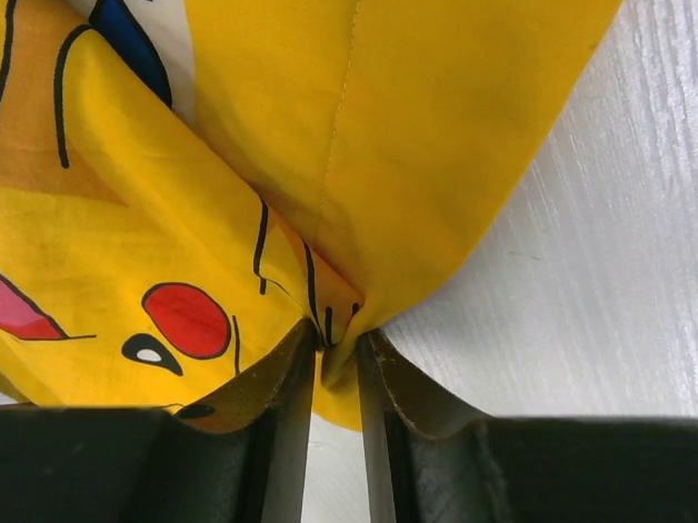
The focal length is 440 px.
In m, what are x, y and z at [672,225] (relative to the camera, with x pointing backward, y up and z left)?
(-0.093, 0.008, -0.069)

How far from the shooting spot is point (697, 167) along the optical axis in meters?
0.085

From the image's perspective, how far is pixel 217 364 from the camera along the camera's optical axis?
0.177 m

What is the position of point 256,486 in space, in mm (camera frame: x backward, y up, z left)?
(-54, -28, 12)

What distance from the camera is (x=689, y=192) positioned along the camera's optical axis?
0.288 ft

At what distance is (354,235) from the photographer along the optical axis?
11.9cm

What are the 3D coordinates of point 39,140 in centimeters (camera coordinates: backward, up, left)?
(-14.2, 4.0, 10.2)

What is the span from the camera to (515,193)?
100 mm

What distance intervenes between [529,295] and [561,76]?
5.5 cm

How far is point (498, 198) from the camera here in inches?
3.95

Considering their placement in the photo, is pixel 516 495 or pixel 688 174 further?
pixel 688 174

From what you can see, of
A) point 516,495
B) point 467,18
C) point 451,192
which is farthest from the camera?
point 451,192

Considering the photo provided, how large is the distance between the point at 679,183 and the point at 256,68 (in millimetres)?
96

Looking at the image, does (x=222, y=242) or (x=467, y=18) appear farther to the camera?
(x=222, y=242)

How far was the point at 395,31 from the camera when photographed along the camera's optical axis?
88 millimetres

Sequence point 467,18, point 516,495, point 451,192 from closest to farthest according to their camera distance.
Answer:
point 516,495 < point 467,18 < point 451,192

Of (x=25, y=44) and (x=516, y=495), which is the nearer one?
(x=516, y=495)

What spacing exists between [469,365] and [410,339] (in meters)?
0.020

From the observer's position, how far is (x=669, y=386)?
0.116 metres

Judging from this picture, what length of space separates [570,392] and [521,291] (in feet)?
0.132

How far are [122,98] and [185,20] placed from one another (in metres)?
0.030

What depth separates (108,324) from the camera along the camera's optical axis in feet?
0.626

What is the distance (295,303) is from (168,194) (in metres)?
0.050
